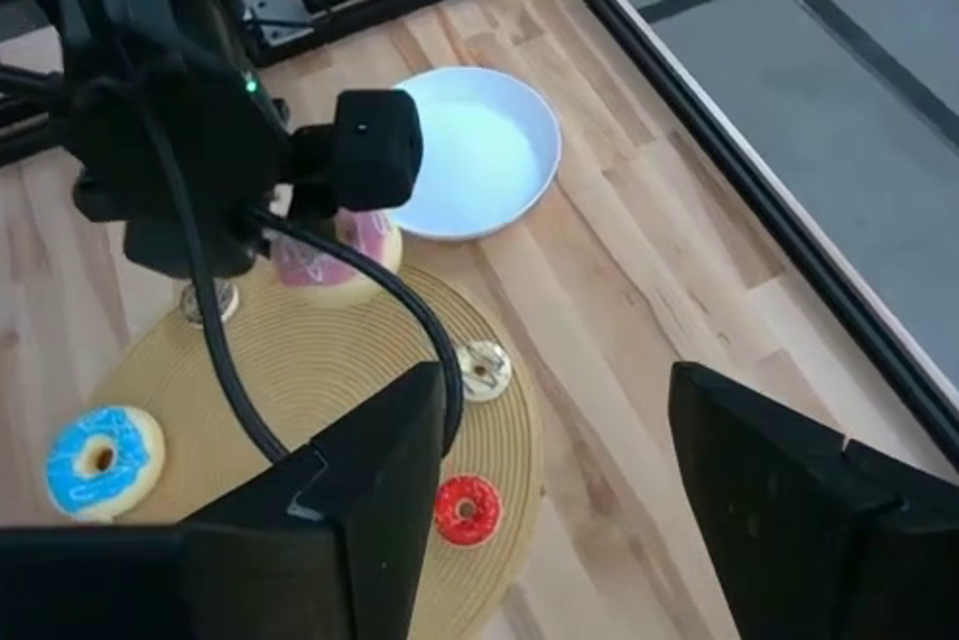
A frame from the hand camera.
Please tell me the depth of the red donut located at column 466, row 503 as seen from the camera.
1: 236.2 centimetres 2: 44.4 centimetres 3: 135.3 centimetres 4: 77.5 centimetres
2
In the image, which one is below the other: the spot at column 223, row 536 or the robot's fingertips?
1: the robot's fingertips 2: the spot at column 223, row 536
2
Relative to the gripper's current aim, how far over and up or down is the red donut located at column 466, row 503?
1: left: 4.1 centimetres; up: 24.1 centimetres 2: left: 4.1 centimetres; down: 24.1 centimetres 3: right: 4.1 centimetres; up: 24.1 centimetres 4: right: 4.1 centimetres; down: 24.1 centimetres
2
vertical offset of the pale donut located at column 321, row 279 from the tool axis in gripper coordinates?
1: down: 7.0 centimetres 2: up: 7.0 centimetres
1
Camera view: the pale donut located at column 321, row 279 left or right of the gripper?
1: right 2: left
2
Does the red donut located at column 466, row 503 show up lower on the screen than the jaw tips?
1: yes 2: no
1
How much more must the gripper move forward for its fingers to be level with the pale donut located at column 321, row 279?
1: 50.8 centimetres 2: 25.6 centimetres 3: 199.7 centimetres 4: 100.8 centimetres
2
